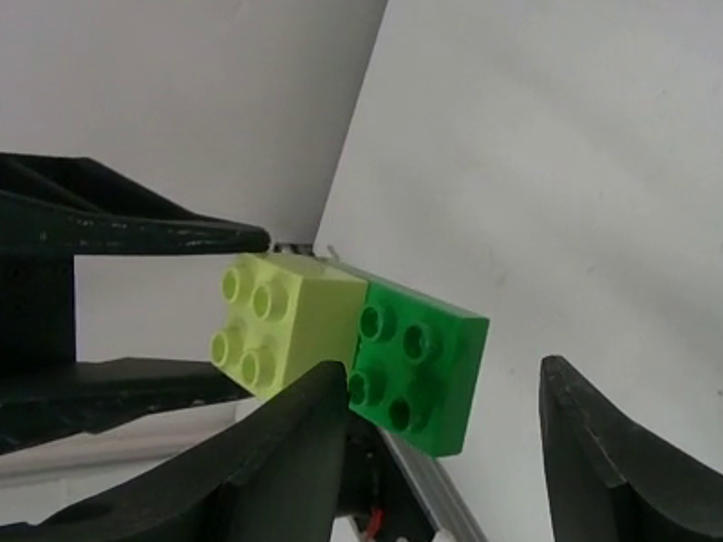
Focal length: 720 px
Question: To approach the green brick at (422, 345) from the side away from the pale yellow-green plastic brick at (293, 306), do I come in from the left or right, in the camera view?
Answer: Right

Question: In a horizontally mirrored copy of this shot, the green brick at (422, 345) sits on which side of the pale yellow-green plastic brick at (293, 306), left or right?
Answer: Left

